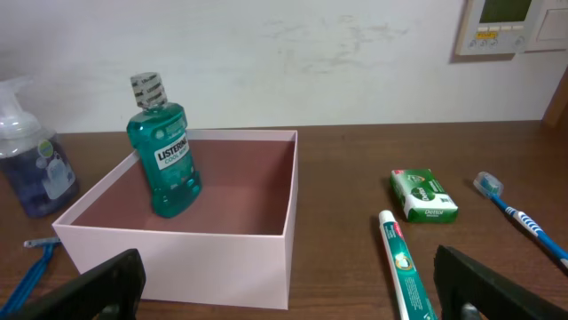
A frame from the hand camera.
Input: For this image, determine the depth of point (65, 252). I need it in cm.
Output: 33.1 cm
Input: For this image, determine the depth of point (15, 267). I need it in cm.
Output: 31.5 cm
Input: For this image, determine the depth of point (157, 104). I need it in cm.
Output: 32.4 cm
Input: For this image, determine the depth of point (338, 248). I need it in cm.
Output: 32.2 cm
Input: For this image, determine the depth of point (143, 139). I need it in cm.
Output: 31.4 cm
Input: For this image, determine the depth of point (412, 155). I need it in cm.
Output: 50.4 cm
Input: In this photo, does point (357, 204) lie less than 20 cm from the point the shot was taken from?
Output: No
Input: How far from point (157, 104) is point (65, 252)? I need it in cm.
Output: 20.3 cm
